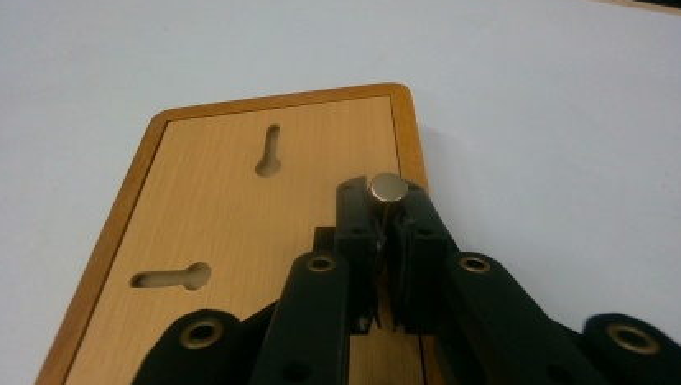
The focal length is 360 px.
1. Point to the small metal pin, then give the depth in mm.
387,188, 89 millimeters
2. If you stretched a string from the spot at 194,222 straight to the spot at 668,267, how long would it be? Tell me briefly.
The real-world distance between the spot at 194,222 and the spot at 668,267 is approximately 173 millimeters.
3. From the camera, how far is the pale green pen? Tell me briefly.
This photo doesn't show any pale green pen.
